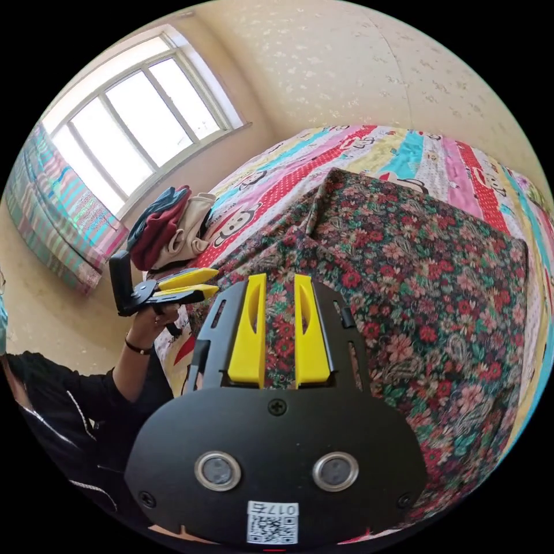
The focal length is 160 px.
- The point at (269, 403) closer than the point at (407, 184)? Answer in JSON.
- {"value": true}
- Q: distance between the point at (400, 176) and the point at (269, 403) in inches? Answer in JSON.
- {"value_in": 24.0}
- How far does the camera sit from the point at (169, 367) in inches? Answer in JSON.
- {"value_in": 11.6}
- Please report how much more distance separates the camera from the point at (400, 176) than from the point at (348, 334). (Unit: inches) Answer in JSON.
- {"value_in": 10.7}
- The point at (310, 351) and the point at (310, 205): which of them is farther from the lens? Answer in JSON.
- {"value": "point at (310, 205)"}
